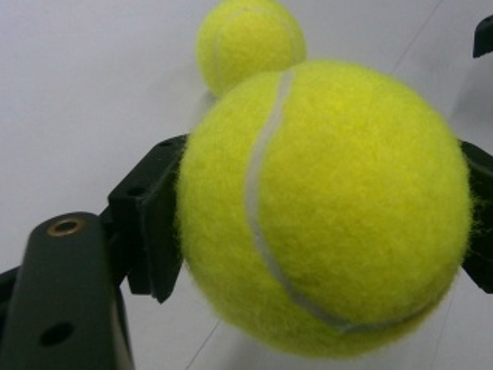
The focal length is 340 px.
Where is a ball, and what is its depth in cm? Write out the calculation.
Position in the image: (251, 42)
Edges: (198, 57), (295, 18)
Size in the image = √((295 - 198)² + (57 - 18)²) = 105 px
Actual size ≈ 5.9 cm
Distance from the camera = focal length · actual size / size in the image = 340 · 5.9 / 105 = 19.1 cm
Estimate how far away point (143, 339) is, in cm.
14.5
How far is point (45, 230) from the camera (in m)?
0.070
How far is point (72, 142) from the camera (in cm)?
19.7
